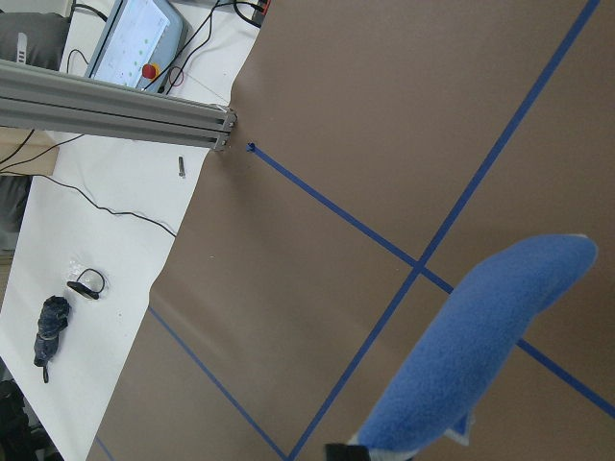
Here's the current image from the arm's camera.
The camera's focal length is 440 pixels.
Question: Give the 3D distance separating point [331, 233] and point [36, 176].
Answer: around 104.7 centimeters

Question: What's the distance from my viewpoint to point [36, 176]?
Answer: around 127.8 centimeters

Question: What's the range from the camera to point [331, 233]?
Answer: around 64.1 centimeters

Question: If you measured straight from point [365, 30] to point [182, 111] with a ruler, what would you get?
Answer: around 27.5 centimeters

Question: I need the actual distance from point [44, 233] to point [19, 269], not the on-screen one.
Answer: around 21.0 centimeters

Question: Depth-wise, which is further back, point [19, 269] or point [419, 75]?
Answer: point [19, 269]

